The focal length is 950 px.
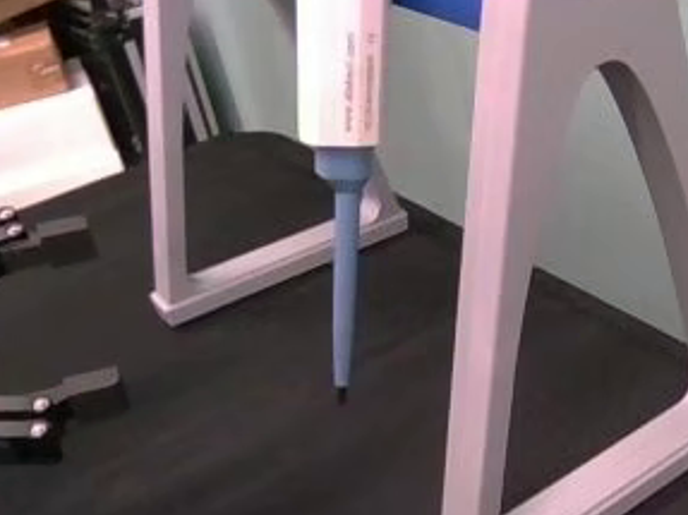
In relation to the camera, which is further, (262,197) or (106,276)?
(262,197)

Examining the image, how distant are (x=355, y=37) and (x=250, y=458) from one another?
221 mm

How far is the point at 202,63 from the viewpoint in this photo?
1760 millimetres

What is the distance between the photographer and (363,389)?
484mm

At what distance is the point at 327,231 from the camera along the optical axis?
611mm

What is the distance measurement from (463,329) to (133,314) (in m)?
0.32

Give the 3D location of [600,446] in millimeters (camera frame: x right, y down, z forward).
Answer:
(116, 86, 414)

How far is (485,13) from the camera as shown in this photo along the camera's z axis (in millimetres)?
276

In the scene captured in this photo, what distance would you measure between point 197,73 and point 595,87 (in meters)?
0.98

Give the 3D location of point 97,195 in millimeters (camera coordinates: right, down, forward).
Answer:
(-179, -44, 750)

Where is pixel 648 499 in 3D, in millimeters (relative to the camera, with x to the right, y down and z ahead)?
(128, 102, 377)

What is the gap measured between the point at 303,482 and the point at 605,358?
0.535ft

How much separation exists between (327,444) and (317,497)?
0.114 feet

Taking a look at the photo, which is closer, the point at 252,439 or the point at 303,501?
the point at 303,501

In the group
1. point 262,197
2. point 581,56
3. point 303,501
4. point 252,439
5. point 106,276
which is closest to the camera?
point 581,56

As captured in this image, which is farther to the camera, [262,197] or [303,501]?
[262,197]

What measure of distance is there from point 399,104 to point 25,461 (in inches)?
33.76

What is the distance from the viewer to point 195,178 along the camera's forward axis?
0.75 m

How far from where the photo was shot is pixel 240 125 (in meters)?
1.74

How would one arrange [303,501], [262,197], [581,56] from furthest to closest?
[262,197] → [303,501] → [581,56]

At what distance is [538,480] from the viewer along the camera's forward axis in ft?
1.33

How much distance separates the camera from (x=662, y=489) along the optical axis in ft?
1.25

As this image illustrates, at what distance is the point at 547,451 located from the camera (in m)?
0.42
